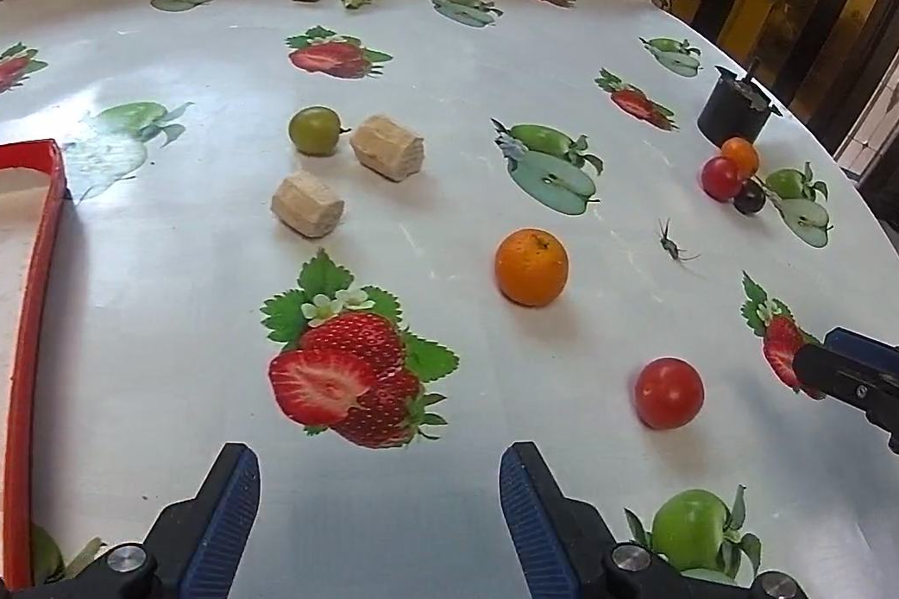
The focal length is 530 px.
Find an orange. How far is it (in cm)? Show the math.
Position in the image: (531, 259)
Opposite edges: (531, 229), (531, 305)
Size in pixels = 305 - 229 = 76 px
True size ~ 3.4 cm
Depth = focal length * true size / size in pixels = 530 * 3.4 / 76 = 23.7 cm
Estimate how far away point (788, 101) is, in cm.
107.5
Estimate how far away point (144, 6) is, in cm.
38.7
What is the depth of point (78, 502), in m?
0.155
